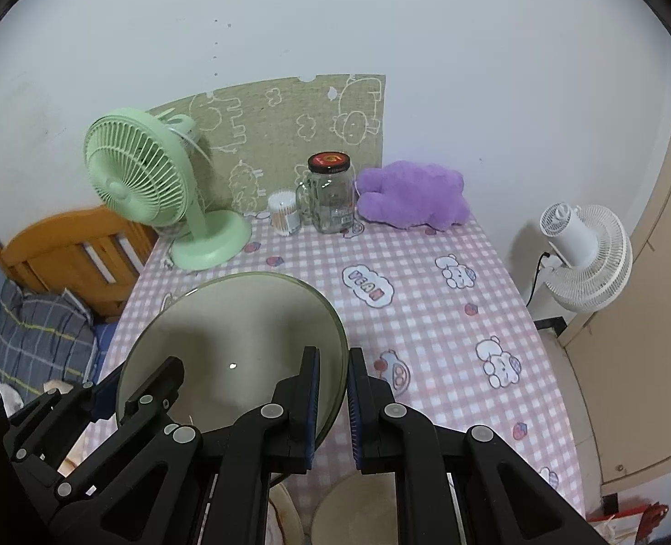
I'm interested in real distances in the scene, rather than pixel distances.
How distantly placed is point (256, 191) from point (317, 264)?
232mm

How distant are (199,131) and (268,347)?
0.49 meters

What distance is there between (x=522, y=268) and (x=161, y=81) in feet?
3.59

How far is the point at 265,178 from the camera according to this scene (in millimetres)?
553

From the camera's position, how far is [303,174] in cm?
55.3

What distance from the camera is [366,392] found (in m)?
0.09

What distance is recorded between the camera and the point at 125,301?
762 mm

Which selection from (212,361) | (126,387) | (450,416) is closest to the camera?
(126,387)

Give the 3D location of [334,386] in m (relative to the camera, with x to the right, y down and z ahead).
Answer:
(0.000, 0.047, 0.110)

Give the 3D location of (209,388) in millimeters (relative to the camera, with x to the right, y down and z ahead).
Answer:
(-81, 74, 157)

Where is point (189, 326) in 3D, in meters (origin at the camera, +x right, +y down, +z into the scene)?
(-0.093, 0.034, 0.159)

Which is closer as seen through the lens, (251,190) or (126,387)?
(126,387)

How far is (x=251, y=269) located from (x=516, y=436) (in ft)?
1.56

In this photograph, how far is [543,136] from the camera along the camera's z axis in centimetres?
47.5

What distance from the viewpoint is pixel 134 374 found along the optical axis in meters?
0.12

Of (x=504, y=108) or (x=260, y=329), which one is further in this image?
(x=504, y=108)

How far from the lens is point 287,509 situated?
7.47 inches

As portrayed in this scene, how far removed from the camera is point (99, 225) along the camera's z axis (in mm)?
527

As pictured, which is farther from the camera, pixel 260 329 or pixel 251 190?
pixel 251 190

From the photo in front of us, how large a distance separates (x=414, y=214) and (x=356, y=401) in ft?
1.53

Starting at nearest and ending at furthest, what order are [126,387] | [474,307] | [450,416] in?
1. [126,387]
2. [450,416]
3. [474,307]

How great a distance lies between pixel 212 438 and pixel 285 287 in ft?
0.32

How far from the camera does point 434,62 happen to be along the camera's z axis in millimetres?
387
